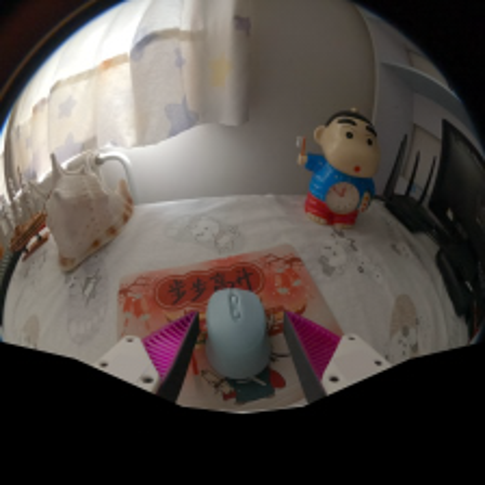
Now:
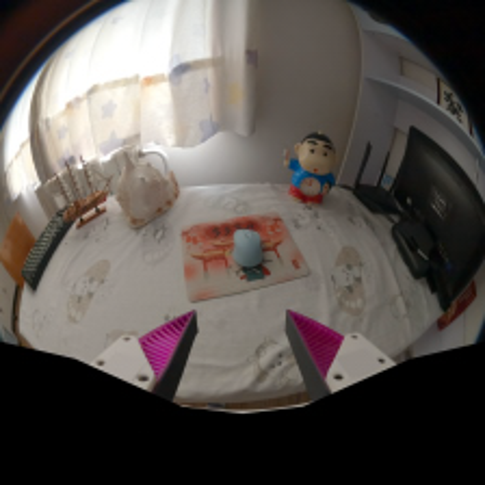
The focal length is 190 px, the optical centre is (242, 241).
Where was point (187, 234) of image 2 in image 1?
[126, 295]
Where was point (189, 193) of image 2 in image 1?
[146, 214]
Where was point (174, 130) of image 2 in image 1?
[133, 123]
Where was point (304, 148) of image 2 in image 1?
[333, 132]
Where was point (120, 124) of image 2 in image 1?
[78, 125]
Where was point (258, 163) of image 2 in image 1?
[254, 168]
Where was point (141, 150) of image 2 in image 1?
[98, 155]
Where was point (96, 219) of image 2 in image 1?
[38, 251]
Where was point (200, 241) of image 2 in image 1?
[146, 311]
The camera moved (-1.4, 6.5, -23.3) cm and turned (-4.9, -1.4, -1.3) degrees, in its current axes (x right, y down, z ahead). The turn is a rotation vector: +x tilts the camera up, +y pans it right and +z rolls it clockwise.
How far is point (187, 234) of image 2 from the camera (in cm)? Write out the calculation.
In image 1: (126, 295)
Lens distortion: too large to triangulate
Depth: about 44.9 cm
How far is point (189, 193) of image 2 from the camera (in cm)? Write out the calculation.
In image 1: (146, 214)
Lens distortion: too large to triangulate
Depth: about 56.3 cm
